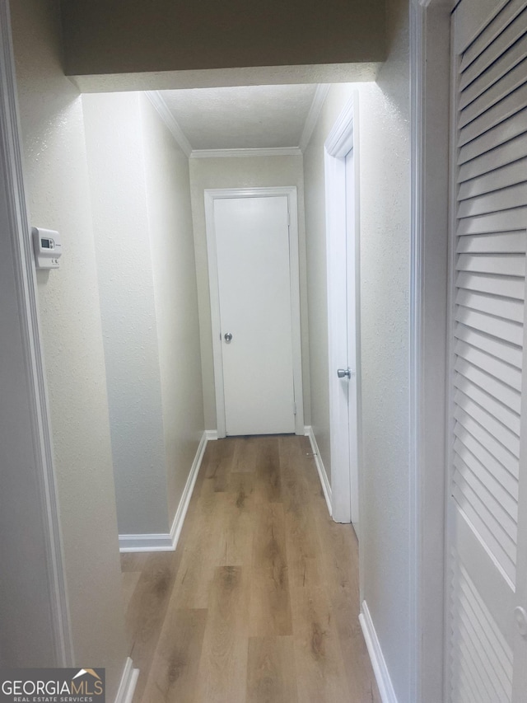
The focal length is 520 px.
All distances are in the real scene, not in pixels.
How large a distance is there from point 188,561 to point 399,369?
1.72 m

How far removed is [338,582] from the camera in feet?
7.78

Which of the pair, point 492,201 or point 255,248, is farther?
point 255,248

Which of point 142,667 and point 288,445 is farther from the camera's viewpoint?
point 288,445

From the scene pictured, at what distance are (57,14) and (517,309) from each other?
4.32ft

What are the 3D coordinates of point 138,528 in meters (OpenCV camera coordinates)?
(-0.65, 0.93, 2.74)

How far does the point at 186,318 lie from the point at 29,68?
2.39 metres

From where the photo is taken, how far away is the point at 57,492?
1.26 m

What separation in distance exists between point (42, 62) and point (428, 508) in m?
1.41

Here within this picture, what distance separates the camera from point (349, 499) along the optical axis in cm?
286

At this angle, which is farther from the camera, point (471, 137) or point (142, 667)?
point (142, 667)

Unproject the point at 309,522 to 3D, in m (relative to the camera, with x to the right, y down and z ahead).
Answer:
(0.25, 0.95, 2.92)

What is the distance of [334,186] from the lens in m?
2.62

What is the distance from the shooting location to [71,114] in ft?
4.72

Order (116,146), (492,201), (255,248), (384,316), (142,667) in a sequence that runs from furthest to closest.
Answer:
(255,248) → (116,146) → (142,667) → (384,316) → (492,201)

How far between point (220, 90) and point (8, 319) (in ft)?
6.39

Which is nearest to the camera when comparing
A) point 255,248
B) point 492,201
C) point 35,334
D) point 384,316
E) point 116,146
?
point 492,201

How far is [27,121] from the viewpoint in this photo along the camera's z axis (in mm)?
1173

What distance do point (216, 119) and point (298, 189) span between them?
109 centimetres

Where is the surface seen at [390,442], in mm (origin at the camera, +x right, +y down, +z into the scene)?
(378, 271, 1556)

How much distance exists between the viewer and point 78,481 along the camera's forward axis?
1416 millimetres

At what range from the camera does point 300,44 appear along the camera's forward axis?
135 centimetres

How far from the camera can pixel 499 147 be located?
0.89 meters
